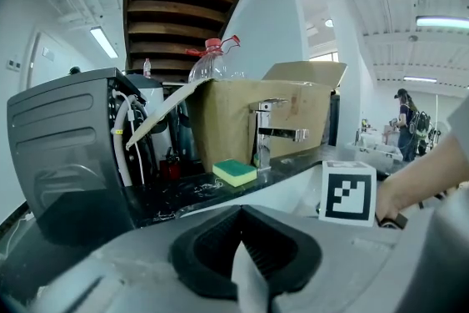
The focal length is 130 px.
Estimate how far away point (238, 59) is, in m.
1.296
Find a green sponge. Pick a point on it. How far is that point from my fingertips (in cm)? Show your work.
Where the fingertips would meet: pixel (246, 197), depth ≈ 11.0 cm
Green sponge: pixel (234, 171), depth ≈ 25.8 cm
Forward = object depth − fingertip depth = 25.8 − 11.0 = 14.8 cm
Right of the fingertips ≈ -1.4 cm
Down from the fingertips ≈ 1.3 cm
Straight-line distance = √(forward² + right² + down²) = √(14.8² + (-1.4)² + 1.3²) = 14.9 cm
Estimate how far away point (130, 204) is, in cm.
16.2
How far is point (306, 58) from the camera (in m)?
0.734
